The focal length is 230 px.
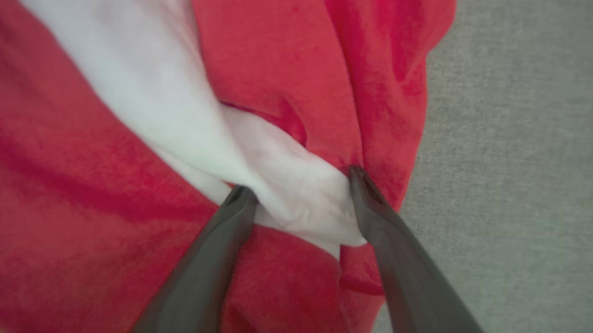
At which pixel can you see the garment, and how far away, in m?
(278, 60), 0.083 m

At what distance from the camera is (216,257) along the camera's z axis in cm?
6.6

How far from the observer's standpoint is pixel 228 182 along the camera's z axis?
97 mm

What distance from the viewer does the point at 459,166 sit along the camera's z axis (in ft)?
0.289

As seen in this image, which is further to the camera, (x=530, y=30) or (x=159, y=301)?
(x=530, y=30)

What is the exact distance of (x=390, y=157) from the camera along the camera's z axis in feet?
0.298

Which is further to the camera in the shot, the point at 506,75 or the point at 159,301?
the point at 506,75

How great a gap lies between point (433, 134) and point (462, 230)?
4.3 cm

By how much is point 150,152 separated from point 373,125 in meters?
0.093

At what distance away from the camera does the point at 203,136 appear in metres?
0.083

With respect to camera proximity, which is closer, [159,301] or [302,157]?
[159,301]

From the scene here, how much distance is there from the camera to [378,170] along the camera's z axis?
0.094 metres

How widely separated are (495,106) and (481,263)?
6.7cm

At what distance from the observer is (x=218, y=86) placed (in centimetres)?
8.6

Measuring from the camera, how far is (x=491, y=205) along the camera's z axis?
0.294ft

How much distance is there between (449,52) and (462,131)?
0.030 metres

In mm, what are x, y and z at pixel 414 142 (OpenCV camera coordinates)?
(46, -7, 87)

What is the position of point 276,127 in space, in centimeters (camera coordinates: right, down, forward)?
(-0.8, -1.3, 9.4)
